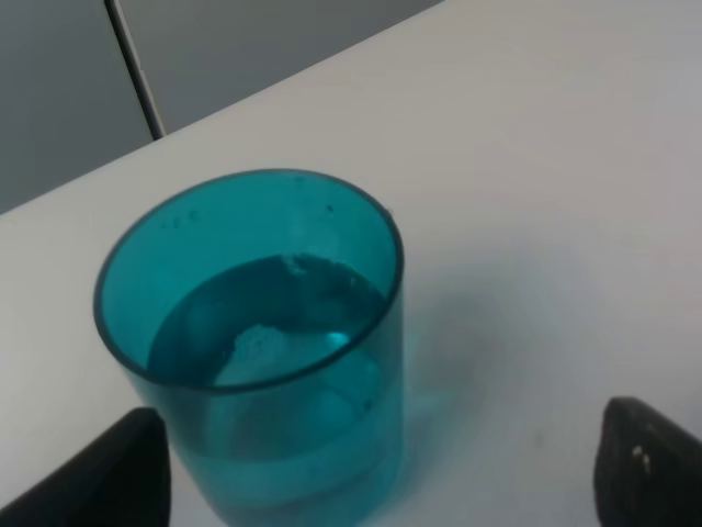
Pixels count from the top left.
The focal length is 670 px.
Prompt: Is point (171, 30) nearer to the camera than the white table at (528, 165), or the other way round?
Response: white table at (528, 165)

